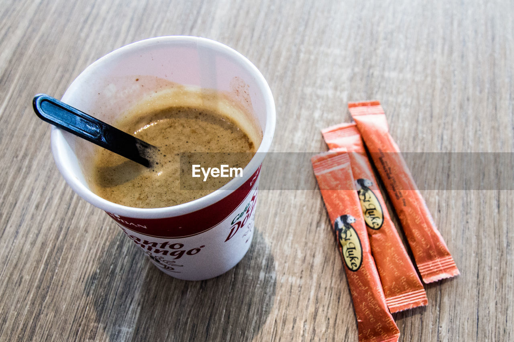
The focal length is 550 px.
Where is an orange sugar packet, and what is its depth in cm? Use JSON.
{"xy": [380, 225], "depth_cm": 24.4}
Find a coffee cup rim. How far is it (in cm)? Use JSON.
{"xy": [185, 206], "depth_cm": 16.6}
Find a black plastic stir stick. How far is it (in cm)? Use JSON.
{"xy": [93, 130], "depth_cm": 18.8}
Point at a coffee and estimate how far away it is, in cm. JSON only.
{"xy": [172, 142], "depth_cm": 22.4}
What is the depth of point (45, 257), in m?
0.239
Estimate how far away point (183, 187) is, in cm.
21.0
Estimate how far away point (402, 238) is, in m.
0.247
